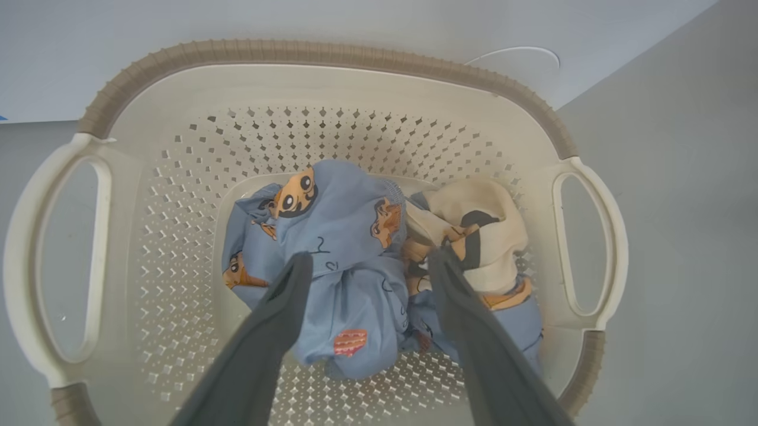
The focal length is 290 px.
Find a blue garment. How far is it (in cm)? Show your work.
Position in the image: (333, 215)
Edge pixels: (312, 168), (318, 359)
Size in the image = sqrt((318 - 312)**2 + (359 - 168)**2) = 191 px
Actual size ~ 10.8 cm
Distance = focal length * actual size / size in the image = 290 * 10.8 / 191 = 16.4 cm
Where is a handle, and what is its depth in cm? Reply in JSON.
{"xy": [575, 169], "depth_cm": 17.8}
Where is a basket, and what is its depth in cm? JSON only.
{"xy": [225, 111], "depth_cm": 17.9}
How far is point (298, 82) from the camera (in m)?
0.175
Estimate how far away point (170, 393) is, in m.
0.155
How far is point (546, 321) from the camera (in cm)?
18.9
